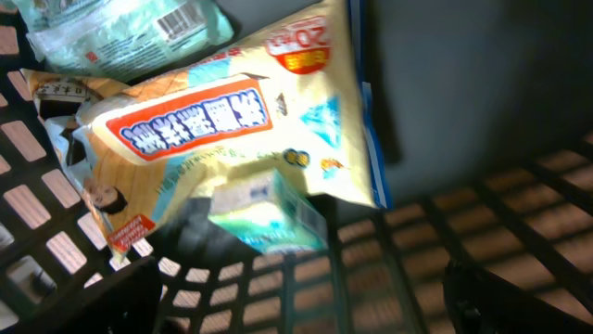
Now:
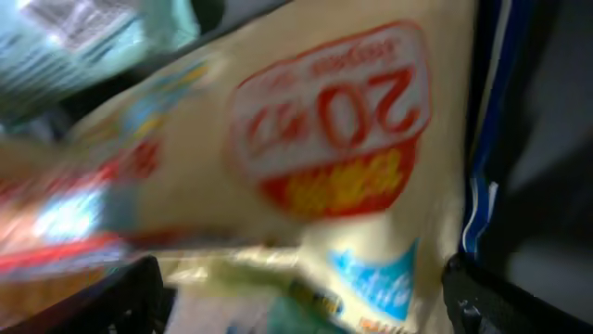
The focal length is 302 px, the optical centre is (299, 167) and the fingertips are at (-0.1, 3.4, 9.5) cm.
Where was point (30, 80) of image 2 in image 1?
[137, 58]
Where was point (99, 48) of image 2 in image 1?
[180, 43]
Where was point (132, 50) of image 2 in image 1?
[197, 44]
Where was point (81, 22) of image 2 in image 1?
[177, 29]
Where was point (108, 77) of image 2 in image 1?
[179, 58]
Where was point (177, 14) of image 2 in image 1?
[219, 29]
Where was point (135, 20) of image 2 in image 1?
[204, 29]
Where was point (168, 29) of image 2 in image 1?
[215, 35]
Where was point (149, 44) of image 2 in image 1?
[207, 41]
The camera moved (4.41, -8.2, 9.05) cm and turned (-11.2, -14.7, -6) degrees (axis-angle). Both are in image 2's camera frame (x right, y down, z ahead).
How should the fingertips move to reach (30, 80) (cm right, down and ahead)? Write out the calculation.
In image 1: (137, 58)
Lens distortion: small
With the camera's turn undone = (137, 58) rotated by (11.2, 14.7, 6) degrees = (231, -13)
Disparity in x = 231 - 30 = 201 px
Pixels from centre = 231 - 299 = -68 px
Depth = (focal length × move right - pixels from centre × move ahead) / disparity = (302 × 4.41 - (-68) × 9.05) / 201 = (1331.82 - (-615.4)) / 201 = 1947.22 / 201 = 9.7 cm
Right of the camera = (x - centre x) × depth / focal length = (30 - 299) × 9.7 / 302 = -8.6 cm
Down from the camera = (y - centre y) × depth / focal length = (80 - 167) × 9.7 / 302 = -2.8 cm
Offset = (right, down, depth) - fingertips = (-8.6, -2.8, 9.7) - (-0.1, 3.4, 9.5) = (-8.5, -6.2, 0.2) cm
Between the fingers? no
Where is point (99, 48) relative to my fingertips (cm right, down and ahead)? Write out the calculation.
In image 1: (180, 43)
Lens distortion: small
With the camera's turn undone = (180, 43) rotated by (11.2, 14.7, 6) degrees = (272, -31)
Disparity in x = 272 - 99 = 173 px
Pixels from centre = 272 - 299 = -27 px
Depth = (focal length × move right - pixels from centre × move ahead) / disparity = (302 × 4.41 - (-27) × 9.05) / 173 = (1331.82 - (-244.35)) / 173 = 1576.17 / 173 = 9.1 cm
Right of the camera = (x - centre x) × depth / focal length = (99 - 299) × 9.1 / 302 = -6.0 cm
Down from the camera = (y - centre y) × depth / focal length = (48 - 167) × 9.1 / 302 = -3.6 cm
Offset = (right, down, depth) - fingertips = (-6.0, -3.6, 9.1) - (-0.1, 3.4, 9.5) = (-5.9, -7.0, -0.4) cm
Between the fingers? no
